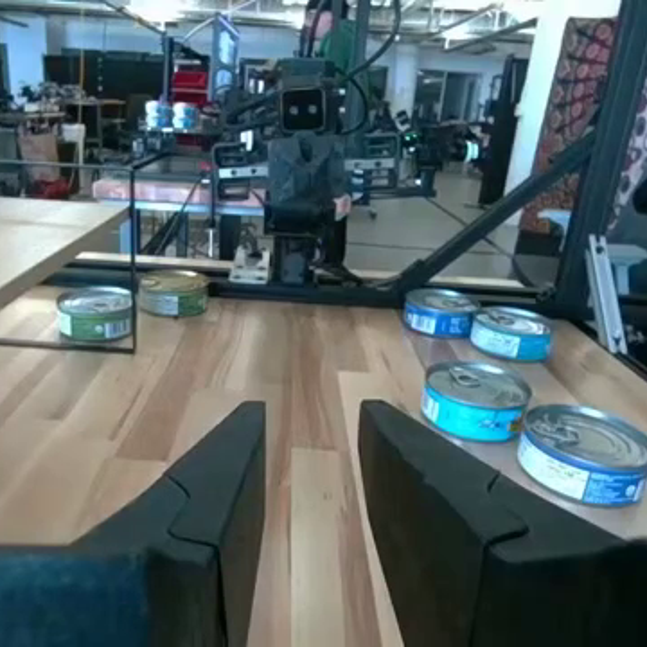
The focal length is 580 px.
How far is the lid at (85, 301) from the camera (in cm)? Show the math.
Real size ≈ 7.4 cm
Edge pixels: (58, 301), (130, 301)
Size in the image = 130 − 58 = 72 px
Depth = focal length × real size / size in the image = 580 × 7.4 / 72 = 59.6 cm
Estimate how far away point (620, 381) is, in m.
0.58
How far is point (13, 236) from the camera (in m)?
0.40
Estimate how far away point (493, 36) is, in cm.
347.7
